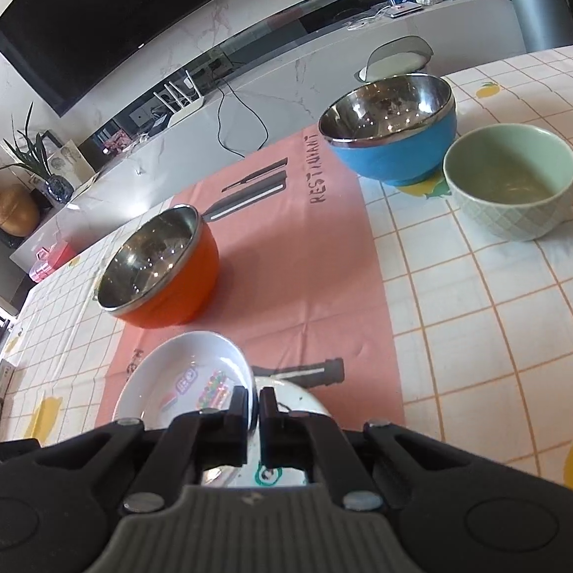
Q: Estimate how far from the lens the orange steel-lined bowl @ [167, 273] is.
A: 11.2 inches
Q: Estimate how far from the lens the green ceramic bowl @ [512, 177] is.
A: 8.6 inches
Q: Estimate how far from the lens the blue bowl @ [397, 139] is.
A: 9.5 inches
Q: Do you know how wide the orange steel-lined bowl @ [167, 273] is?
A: 4.3 inches
